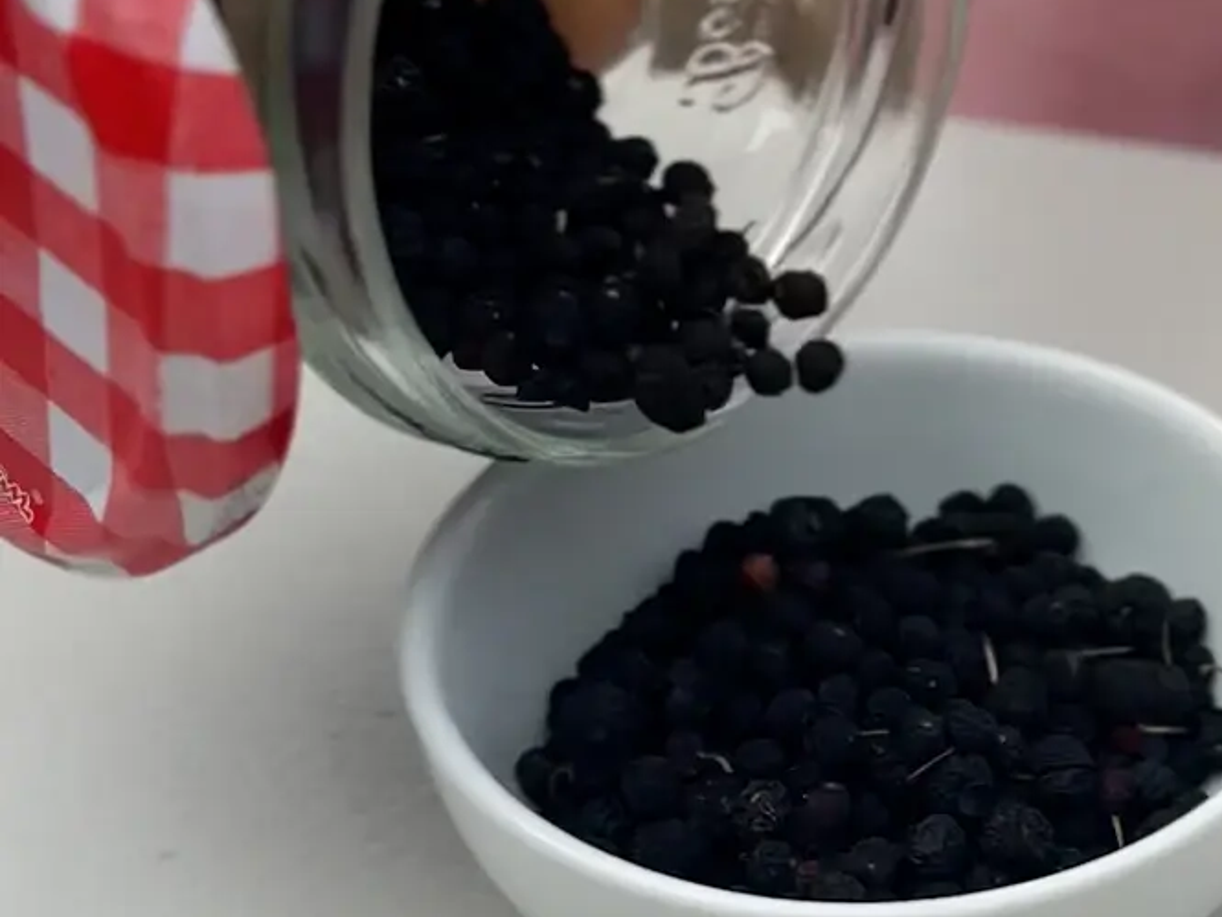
[INFO] the pile of berries located at [886, 704] depth: 34.8cm
[INFO] the bowl rim located at [908, 912] depth: 30.6cm
[INFO] the spot at [1175, 565] depth: 37.5cm
[INFO] the spot at [1221, 497] depth: 36.5cm
[INFO] the spot at [339, 717] depth: 37.4cm
[INFO] the spot at [1094, 686] depth: 35.6cm
